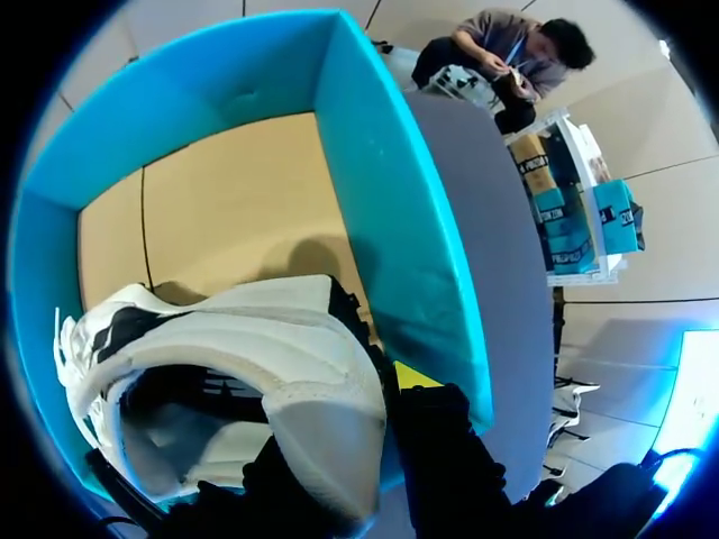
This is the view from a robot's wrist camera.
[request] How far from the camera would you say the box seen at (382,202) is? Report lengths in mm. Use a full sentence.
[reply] The depth of the box seen at (382,202) is 140 millimeters.
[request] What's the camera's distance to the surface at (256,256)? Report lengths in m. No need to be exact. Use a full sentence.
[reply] The distance from the camera to the surface at (256,256) is 0.19 meters.
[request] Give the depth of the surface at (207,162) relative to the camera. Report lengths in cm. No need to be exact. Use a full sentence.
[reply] From the viewpoint of this photo, the surface at (207,162) is 18 centimeters away.
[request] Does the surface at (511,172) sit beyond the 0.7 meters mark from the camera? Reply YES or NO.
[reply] NO
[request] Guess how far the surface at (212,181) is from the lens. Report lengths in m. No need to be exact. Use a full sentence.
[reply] The surface at (212,181) has a depth from the camera of 0.18 meters.
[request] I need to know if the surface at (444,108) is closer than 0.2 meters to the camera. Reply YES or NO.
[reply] NO
